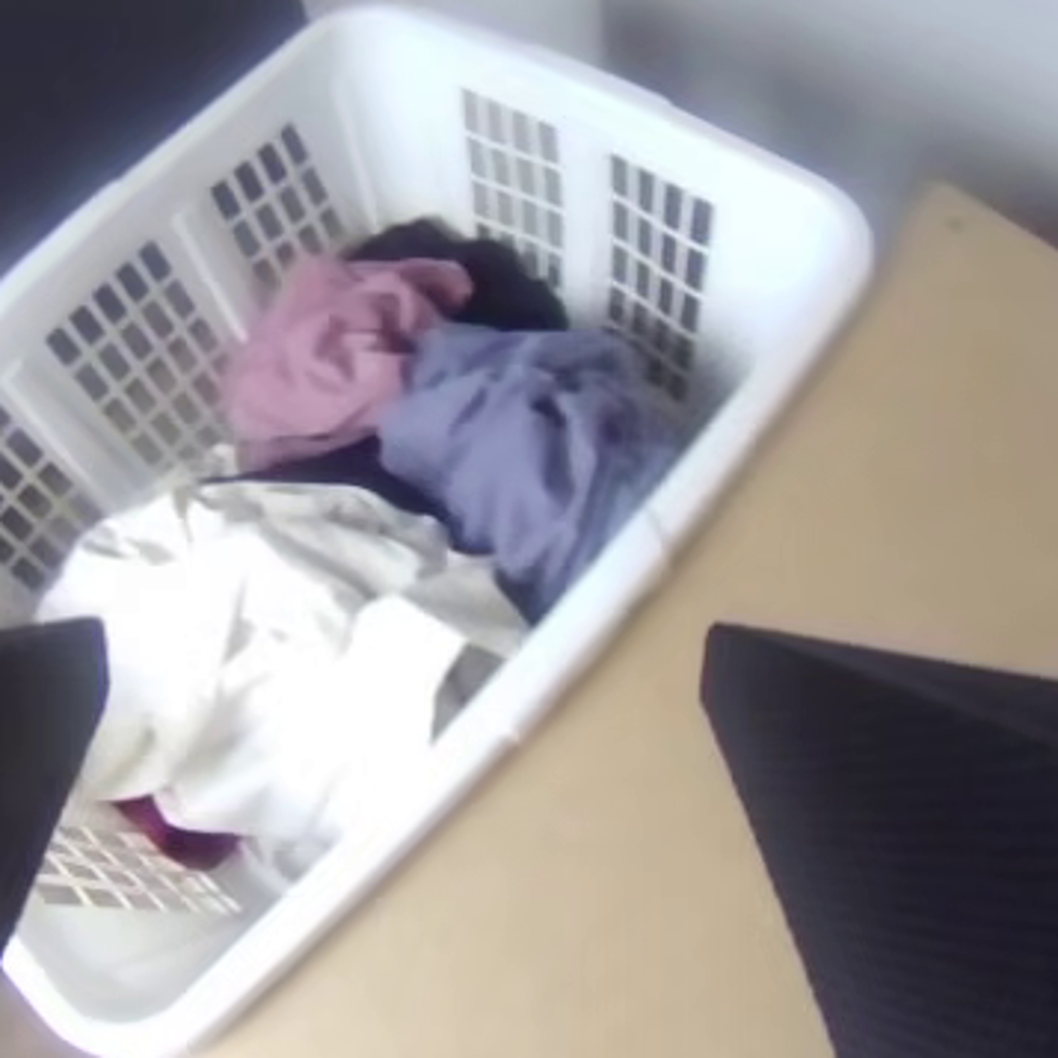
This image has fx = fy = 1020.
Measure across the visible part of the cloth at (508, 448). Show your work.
Physical span: about 14.6 cm
Edge pixels: (444, 513), (616, 342)
Span in pixels = sqrt((616 - 444)^2 + (513 - 342)^2) = 243 px
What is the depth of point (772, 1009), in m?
0.33
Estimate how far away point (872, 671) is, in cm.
7.7
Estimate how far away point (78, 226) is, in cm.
61.8
